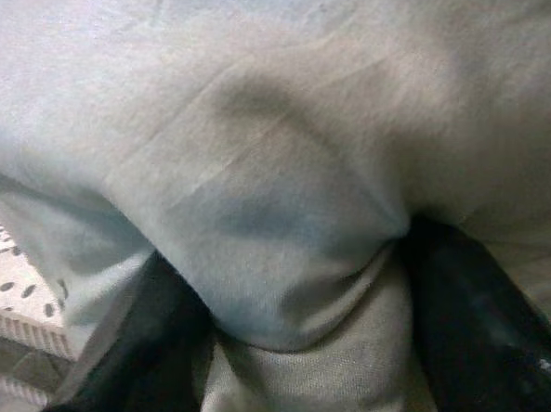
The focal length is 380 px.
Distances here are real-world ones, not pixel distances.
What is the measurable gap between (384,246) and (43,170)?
0.212 ft

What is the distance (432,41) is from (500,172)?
27 millimetres

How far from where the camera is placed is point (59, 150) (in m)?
0.063

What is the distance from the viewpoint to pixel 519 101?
0.061m

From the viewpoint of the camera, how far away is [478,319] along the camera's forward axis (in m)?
0.061

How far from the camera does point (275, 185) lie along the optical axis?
58mm

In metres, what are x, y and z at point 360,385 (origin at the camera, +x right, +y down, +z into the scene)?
(0.017, 0.035, 0.074)

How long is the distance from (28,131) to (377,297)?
0.234 feet

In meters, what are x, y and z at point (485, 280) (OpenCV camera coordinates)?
(0.035, 0.013, 0.063)

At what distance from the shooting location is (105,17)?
0.065 m

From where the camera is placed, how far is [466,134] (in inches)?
2.39

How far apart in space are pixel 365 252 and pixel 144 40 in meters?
0.053

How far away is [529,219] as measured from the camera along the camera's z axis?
8.1 cm

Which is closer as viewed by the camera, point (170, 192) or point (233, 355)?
point (170, 192)

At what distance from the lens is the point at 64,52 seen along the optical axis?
6.7 cm

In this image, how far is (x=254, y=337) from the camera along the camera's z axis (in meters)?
0.072

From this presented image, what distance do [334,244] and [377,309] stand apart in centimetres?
1.9

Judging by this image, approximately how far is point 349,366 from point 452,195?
3.8 cm

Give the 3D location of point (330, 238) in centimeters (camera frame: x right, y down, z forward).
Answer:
(0.9, 0.6, 6.5)
